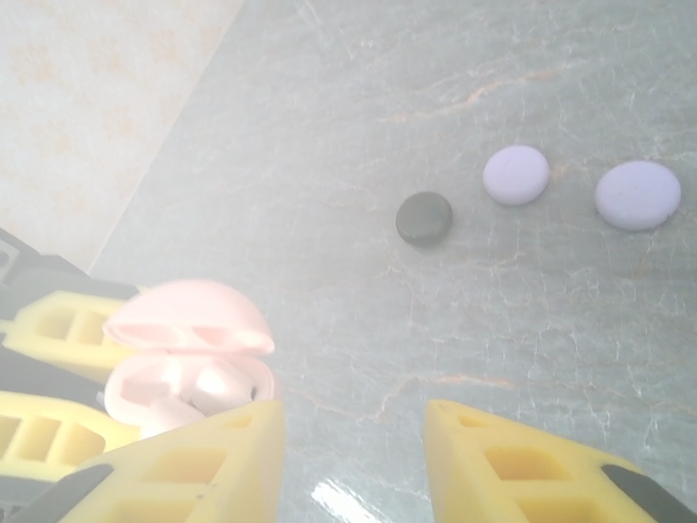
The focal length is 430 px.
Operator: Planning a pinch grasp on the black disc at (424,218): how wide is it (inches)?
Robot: 1.9 inches
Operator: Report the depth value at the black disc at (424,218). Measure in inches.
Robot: 13.9 inches
